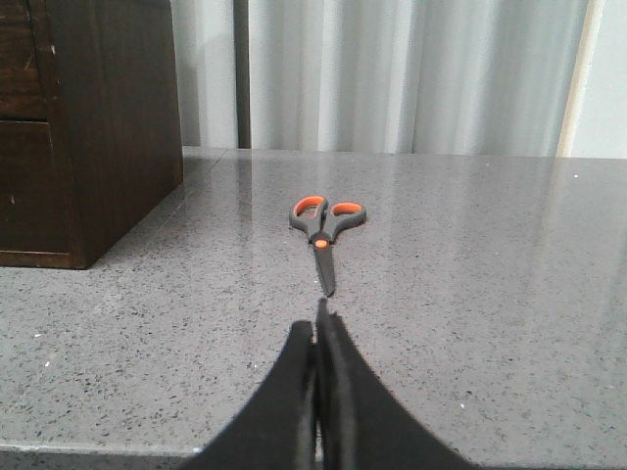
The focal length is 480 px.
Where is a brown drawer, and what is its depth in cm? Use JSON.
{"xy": [31, 205], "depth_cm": 35.2}
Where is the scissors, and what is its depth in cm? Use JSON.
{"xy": [320, 224], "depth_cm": 46.9}
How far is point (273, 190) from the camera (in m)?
0.585
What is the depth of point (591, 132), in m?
0.760
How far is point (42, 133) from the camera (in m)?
0.332
